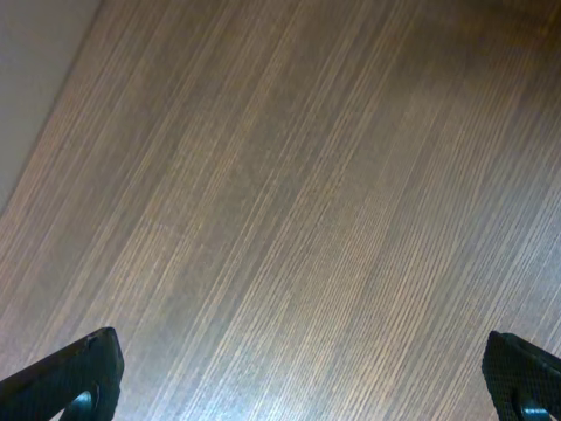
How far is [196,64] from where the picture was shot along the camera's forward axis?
354mm

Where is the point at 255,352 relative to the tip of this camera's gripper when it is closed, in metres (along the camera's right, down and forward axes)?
(-0.028, 0.081, 0.217)

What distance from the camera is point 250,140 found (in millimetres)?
334

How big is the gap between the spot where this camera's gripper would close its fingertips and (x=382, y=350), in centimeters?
21.9

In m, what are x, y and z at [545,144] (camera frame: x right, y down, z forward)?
(0.204, -0.051, 0.275)

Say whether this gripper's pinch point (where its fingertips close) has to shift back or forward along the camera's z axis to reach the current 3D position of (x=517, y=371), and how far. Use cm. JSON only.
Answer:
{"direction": "back", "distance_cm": 1.7}

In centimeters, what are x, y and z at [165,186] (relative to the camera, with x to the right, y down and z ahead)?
(-10.2, -2.2, 34.8)

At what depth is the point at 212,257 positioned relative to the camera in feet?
1.083

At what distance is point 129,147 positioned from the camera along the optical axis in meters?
0.361

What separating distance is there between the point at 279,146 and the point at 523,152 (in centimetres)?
19.5

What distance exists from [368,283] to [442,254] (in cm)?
6.1

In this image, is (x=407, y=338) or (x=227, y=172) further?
(x=227, y=172)

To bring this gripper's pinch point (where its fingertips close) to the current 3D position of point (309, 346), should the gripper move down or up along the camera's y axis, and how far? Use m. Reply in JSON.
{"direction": "down", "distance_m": 0.074}

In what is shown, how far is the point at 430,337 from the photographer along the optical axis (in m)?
0.280

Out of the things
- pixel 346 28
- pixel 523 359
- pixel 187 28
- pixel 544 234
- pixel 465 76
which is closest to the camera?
pixel 523 359

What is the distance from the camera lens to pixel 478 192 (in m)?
0.283

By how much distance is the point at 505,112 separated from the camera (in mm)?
285

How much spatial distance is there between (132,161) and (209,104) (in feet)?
0.291

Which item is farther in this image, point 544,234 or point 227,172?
point 227,172

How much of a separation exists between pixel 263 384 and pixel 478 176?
0.782 feet

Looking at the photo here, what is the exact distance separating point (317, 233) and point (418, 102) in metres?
0.136

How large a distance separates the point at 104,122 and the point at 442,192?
1.022ft

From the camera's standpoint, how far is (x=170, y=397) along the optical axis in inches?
12.81

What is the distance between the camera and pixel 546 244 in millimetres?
267

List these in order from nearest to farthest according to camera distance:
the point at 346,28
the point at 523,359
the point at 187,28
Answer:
the point at 523,359 → the point at 346,28 → the point at 187,28

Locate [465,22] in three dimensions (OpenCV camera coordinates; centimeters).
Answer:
(15.3, -15.6, 30.0)

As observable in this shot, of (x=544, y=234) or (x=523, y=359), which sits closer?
(x=523, y=359)
